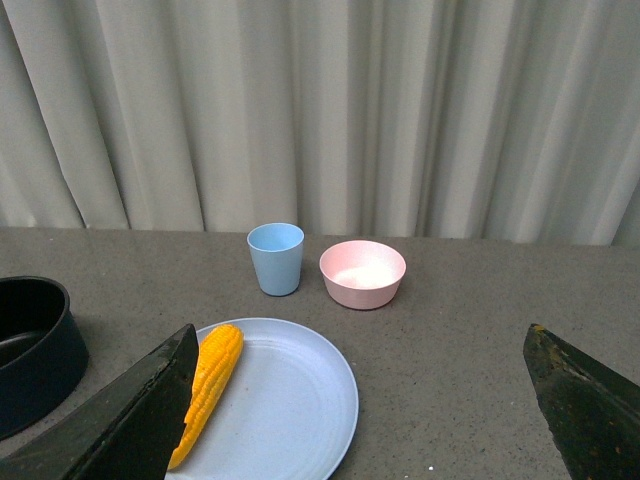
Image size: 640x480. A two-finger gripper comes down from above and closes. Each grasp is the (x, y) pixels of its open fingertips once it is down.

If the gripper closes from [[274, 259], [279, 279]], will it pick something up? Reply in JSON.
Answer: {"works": true}

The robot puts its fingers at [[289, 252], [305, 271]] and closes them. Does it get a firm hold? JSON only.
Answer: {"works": true}

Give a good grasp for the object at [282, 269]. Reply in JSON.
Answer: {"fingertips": [[243, 268], [309, 267]]}

